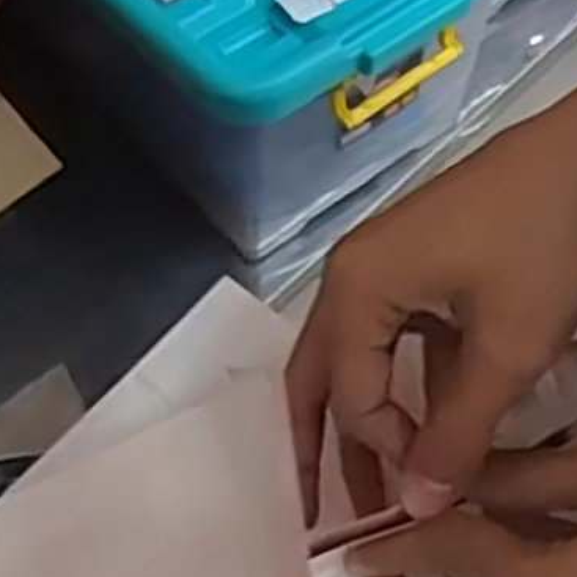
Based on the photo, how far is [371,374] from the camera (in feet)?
1.137

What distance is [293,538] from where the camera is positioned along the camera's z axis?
42.7 centimetres

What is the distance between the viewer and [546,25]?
4.134 feet

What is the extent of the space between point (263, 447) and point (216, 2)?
0.534m

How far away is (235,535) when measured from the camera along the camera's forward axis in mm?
430

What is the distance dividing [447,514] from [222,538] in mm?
117

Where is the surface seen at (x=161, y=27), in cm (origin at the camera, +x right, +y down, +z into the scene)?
(-9.9, -20.2, 87.1)

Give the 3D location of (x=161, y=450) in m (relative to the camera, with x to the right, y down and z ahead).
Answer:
(-0.048, 0.060, 0.438)

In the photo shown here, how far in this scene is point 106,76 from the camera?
1020mm

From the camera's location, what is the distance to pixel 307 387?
382mm

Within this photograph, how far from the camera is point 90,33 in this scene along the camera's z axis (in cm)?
101.5

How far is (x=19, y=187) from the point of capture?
955 mm

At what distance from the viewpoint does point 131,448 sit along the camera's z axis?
0.438 meters

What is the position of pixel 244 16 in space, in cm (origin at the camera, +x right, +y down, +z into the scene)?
(-3.4, -21.2, 87.9)
